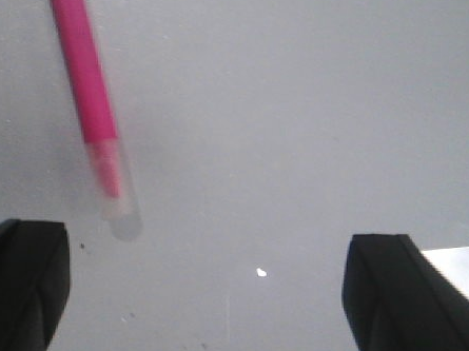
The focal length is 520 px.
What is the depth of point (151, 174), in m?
0.25
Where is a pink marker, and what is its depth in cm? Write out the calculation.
Pixel: (94, 111)
Edge pixels: (69, 78), (100, 70)
Span in the image = sqrt((100 - 69)^2 + (78 - 70)^2) = 32 px
Physical span: about 1.5 cm
Distance = focal length * physical span / span in the image = 520 * 1.5 / 32 = 24.4 cm
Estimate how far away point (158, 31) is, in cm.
25.3
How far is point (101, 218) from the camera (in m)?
0.25
